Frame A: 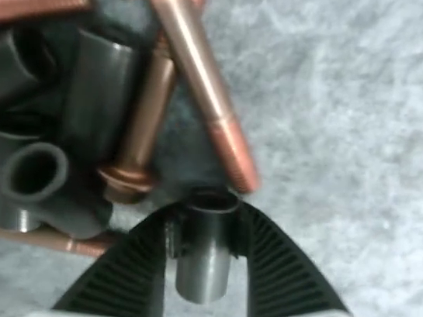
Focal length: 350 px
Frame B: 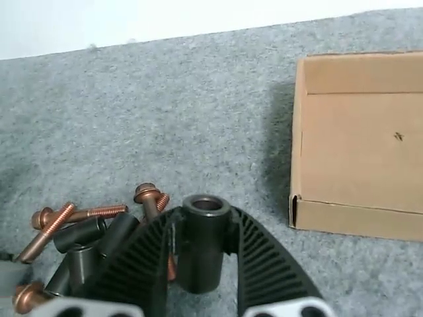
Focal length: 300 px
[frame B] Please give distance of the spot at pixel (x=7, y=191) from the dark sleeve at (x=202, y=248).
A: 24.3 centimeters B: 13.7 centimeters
A
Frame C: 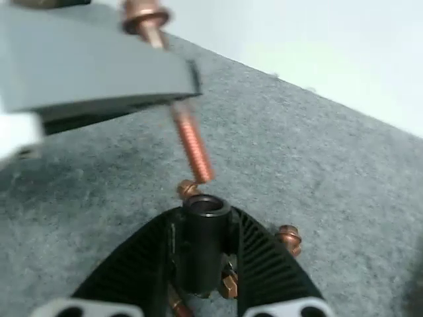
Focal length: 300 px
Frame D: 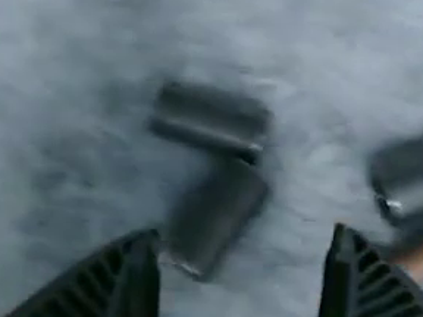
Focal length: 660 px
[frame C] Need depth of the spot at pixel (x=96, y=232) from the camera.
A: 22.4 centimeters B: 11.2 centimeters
A
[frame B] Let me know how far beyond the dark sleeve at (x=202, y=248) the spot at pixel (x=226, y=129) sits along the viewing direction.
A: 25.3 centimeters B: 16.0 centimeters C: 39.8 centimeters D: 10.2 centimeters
B
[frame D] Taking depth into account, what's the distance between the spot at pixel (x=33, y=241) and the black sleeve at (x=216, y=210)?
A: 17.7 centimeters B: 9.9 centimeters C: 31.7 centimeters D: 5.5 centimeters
D
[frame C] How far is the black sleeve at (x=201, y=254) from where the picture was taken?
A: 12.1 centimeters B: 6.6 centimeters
A
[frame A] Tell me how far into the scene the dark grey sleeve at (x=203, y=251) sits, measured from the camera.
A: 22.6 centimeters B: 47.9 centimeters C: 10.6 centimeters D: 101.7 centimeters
C
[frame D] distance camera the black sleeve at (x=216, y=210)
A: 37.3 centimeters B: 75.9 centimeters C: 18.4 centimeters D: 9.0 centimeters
C
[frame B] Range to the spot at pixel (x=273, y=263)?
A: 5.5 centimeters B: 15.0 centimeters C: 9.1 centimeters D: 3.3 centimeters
C
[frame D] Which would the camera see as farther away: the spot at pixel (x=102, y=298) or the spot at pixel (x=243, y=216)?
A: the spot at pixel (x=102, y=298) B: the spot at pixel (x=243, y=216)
B
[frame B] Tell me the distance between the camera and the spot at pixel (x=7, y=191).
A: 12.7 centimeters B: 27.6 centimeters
B
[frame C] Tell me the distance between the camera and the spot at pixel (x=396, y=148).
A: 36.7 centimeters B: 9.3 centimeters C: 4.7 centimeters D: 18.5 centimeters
A
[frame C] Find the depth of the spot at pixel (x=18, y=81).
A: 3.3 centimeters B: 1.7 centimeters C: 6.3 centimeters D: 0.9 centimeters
C
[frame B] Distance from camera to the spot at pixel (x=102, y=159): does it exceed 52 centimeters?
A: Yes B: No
B
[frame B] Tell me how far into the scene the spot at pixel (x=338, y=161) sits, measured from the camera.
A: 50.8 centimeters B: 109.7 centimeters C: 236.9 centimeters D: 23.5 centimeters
D
